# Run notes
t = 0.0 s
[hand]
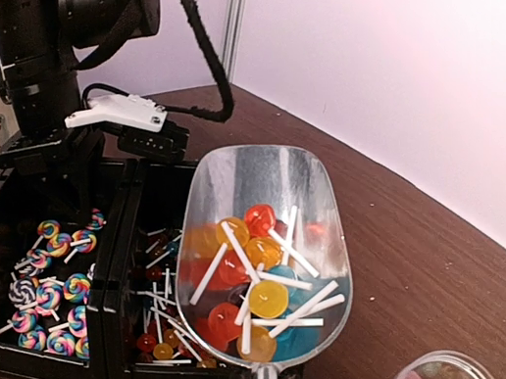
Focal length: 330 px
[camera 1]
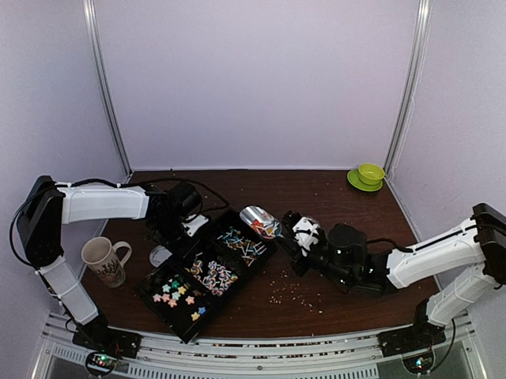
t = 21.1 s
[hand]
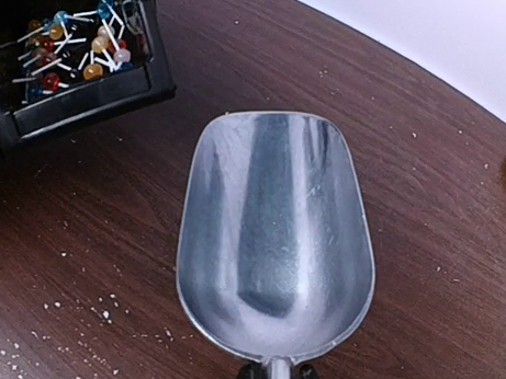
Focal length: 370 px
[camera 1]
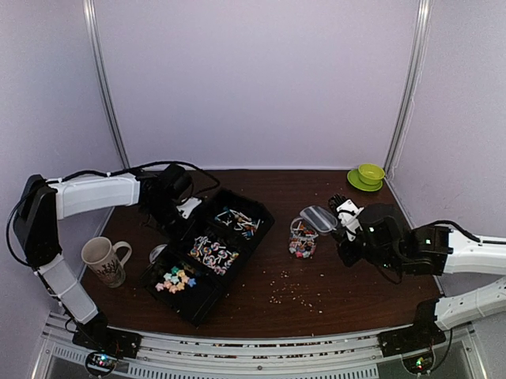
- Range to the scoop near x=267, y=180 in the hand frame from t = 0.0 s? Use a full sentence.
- The camera is separated from the scoop near x=267, y=180 in the hand frame from t = 0.0 s by 146 millimeters.
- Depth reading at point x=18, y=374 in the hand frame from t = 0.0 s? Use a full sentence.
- Point x=18, y=374 in the hand frame from t = 0.0 s appears at a camera distance of 155 millimeters.
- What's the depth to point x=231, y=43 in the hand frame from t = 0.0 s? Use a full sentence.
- Point x=231, y=43 in the hand frame from t = 0.0 s sits 808 millimeters from the camera.
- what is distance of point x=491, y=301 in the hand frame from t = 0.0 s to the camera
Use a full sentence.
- The distance between the camera and point x=491, y=301 in the hand frame from t = 0.0 s comes out to 338 millimeters.
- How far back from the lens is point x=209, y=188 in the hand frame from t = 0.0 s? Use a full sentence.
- Point x=209, y=188 in the hand frame from t = 0.0 s appears at a camera distance of 138 millimeters.
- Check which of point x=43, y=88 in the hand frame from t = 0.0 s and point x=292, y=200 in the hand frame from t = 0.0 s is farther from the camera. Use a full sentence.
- Of point x=43, y=88 in the hand frame from t = 0.0 s and point x=292, y=200 in the hand frame from t = 0.0 s, the one sitting further away is point x=43, y=88 in the hand frame from t = 0.0 s.
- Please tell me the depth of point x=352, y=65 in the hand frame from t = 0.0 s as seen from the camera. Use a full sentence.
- Along the camera's viewing axis, point x=352, y=65 in the hand frame from t = 0.0 s is 596 millimeters out.
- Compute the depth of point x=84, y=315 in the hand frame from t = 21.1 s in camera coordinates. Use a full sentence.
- Point x=84, y=315 in the hand frame from t = 21.1 s is at a depth of 252 millimeters.
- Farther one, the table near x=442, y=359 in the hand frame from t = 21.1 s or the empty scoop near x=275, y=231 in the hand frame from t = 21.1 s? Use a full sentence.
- Of the two, the table near x=442, y=359 in the hand frame from t = 21.1 s and the empty scoop near x=275, y=231 in the hand frame from t = 21.1 s, the farther is the table.
